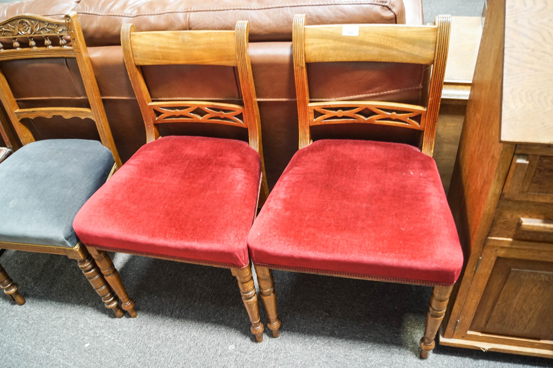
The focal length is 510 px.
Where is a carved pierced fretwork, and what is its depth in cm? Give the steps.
Location: (367, 114)
Edge pixels: (309, 112), (424, 115)
Span in the image = sqrt((424 - 309)^2 + (115 - 112)^2) = 115 px
Actual span ≈ 33.5 cm
Depth = focal length * actual span / span in the image = 510 * 33.5 / 115 = 148.6 cm
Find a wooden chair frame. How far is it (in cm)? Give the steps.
Location: (382, 111)
Edge pixels: (371, 25), (421, 356)
Span in the image = sqrt((421 - 371)^2 + (356 - 25)^2) = 335 px
Actual span ≈ 91.9 cm
Depth = focal length * actual span / span in the image = 510 * 91.9 / 335 = 139.9 cm
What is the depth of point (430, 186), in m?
1.350
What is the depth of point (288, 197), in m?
1.359
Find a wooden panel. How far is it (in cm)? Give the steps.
Location: (370, 44)
Edge pixels: (305, 43), (434, 44)
Span in the image = sqrt((434 - 305)^2 + (44 - 43)^2) = 129 px
Actual span ≈ 35.0 cm
Depth = focal length * actual span / span in the image = 510 * 35.0 / 129 = 138.4 cm
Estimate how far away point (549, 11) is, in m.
1.086
